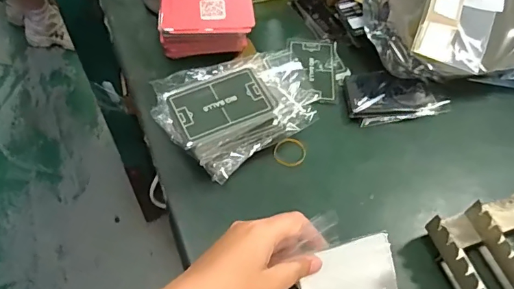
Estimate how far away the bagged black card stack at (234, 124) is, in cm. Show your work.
Opposite edges: (173, 142), (297, 59)
Physical size: about 14.8 cm
Apparent size = sqrt((297 - 173)^2 + (142 - 59)^2) = 149 px
Focal length: about 450 px
Distance from the camera = focal length * physical size / apparent size = 450 * 14.8 / 149 = 44.7 cm
